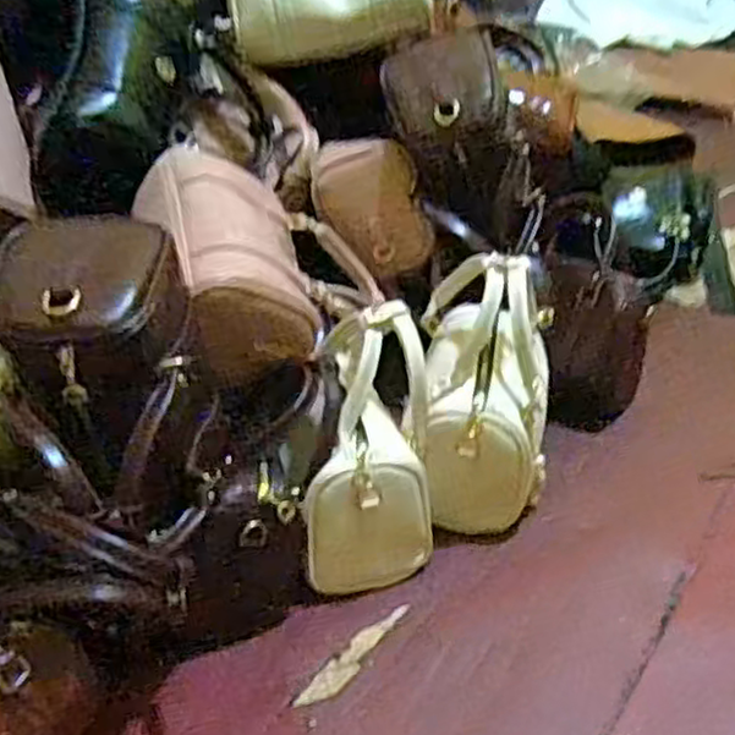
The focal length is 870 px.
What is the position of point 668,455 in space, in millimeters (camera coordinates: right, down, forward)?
(350, 103, 973)

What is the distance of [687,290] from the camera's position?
4.350ft

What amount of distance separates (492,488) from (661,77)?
5.191 ft

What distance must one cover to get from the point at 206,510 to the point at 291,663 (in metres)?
0.159

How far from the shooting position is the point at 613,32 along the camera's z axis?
8.929ft

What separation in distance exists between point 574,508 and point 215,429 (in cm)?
38.9

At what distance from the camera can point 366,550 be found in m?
0.793

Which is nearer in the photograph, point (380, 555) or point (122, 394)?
point (122, 394)

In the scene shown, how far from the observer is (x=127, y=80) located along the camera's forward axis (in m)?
1.029

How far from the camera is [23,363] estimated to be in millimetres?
620

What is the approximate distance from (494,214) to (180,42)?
0.432m

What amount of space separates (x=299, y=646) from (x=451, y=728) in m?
0.165

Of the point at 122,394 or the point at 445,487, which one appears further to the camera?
the point at 445,487

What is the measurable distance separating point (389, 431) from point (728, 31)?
2.116m

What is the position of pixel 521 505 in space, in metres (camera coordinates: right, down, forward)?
(0.156, 0.141, 0.853)

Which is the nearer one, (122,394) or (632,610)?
(122,394)

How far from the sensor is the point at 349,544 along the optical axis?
0.781m

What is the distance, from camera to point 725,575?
2.596 ft

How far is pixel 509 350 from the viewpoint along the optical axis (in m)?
0.852

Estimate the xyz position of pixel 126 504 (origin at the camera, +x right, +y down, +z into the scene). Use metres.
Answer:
(-0.170, 0.103, 0.641)

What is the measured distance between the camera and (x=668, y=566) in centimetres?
81.4
